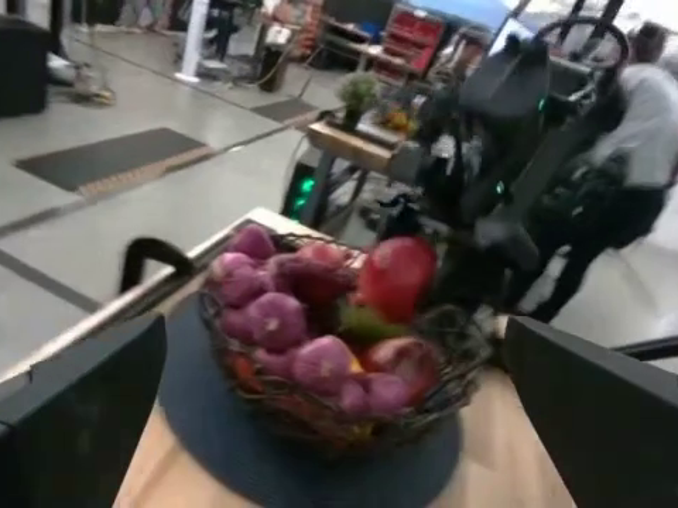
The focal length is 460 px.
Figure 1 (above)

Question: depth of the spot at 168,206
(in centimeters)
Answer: about 256.6 centimeters

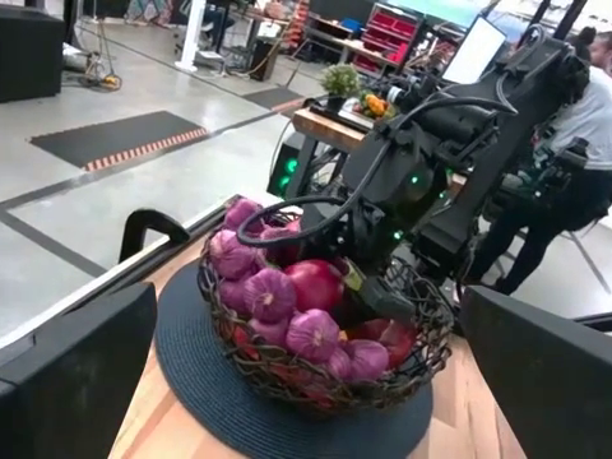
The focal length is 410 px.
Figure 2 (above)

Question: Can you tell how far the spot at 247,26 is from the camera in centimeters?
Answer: about 548.5 centimeters

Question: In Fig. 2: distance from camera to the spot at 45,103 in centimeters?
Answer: about 294.9 centimeters

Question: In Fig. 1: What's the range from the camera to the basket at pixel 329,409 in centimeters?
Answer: about 37.2 centimeters

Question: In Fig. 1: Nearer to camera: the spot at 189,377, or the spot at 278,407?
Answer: the spot at 278,407

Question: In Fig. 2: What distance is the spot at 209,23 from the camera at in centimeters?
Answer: about 534.9 centimeters

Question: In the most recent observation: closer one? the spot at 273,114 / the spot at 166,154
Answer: the spot at 166,154

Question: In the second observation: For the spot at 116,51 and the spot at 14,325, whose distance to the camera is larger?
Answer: the spot at 116,51

